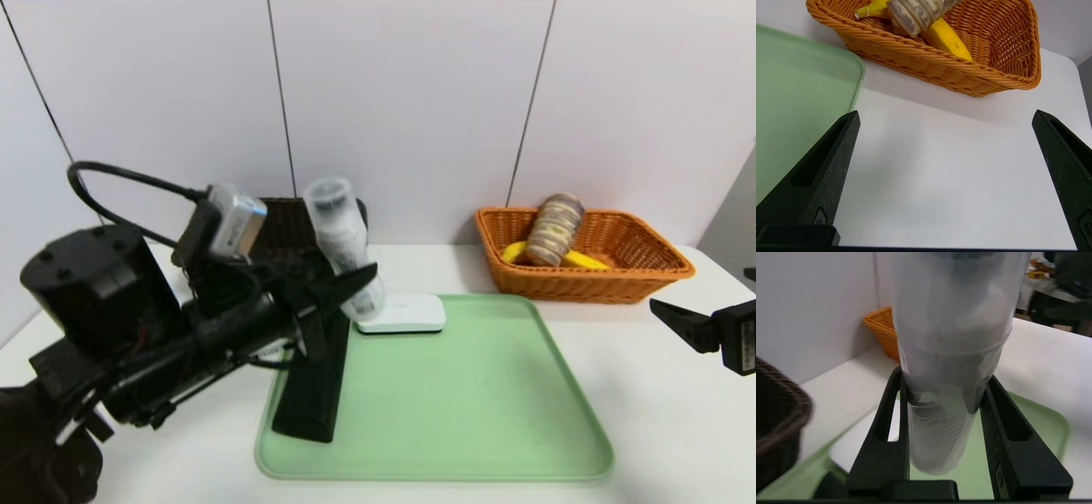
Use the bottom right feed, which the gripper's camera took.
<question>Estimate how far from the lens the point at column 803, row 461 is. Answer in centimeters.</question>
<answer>28.1 cm</answer>
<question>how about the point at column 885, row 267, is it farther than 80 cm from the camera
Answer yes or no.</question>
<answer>no</answer>
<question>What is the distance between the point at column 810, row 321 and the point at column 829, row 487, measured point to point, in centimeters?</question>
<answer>28.8 cm</answer>
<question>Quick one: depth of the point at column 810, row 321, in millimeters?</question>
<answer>396 mm</answer>
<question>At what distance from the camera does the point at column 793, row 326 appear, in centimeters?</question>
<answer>37.6 cm</answer>
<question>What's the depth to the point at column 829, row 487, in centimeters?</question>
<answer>23.0 cm</answer>
